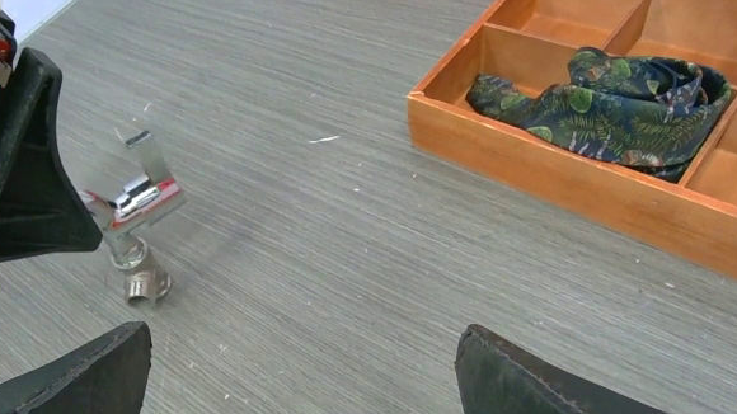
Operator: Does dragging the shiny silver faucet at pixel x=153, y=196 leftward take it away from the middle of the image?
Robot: yes
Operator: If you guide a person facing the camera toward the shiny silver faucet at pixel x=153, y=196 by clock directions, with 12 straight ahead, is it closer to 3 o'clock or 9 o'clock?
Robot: 3 o'clock
